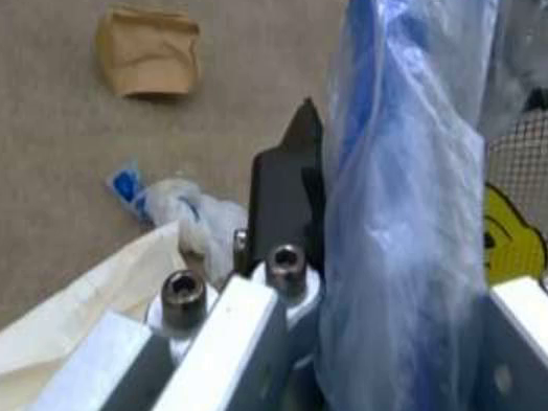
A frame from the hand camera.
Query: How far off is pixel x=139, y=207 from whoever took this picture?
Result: 0.633 m.
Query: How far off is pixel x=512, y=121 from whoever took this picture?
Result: 0.190 m.
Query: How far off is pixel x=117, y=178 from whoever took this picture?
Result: 0.651 m.
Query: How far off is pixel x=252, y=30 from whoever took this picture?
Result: 1.006 m.
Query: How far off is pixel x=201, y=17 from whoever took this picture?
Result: 0.978 m.
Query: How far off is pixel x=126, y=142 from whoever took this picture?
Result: 0.717 m.
